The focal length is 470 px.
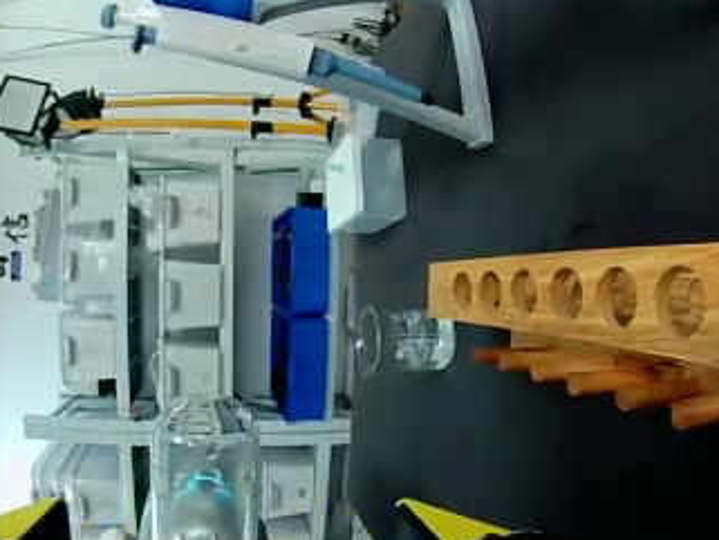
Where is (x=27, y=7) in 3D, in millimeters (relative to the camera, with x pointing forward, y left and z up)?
(2030, 1821, 1720)

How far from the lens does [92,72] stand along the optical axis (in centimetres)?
212.8

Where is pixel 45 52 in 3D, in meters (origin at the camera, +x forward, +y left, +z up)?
(2.049, 1.644, 1.330)

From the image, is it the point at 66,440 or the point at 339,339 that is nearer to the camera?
the point at 66,440

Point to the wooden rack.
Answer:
[628, 317]

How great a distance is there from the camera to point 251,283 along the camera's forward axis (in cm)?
235.1

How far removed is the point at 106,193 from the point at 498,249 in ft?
5.623

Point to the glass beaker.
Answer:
(415, 343)

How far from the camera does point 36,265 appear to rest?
200.8cm

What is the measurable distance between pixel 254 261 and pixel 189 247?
25.05 inches

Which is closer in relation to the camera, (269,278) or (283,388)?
(283,388)

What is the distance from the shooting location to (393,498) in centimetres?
55.8

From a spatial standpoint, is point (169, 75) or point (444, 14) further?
point (169, 75)

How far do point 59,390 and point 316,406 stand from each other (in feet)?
4.521

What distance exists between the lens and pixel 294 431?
183.3cm

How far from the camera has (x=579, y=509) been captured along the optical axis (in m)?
0.256

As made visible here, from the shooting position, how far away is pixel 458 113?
436 millimetres

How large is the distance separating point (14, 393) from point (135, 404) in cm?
82.1

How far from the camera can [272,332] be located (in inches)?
91.04
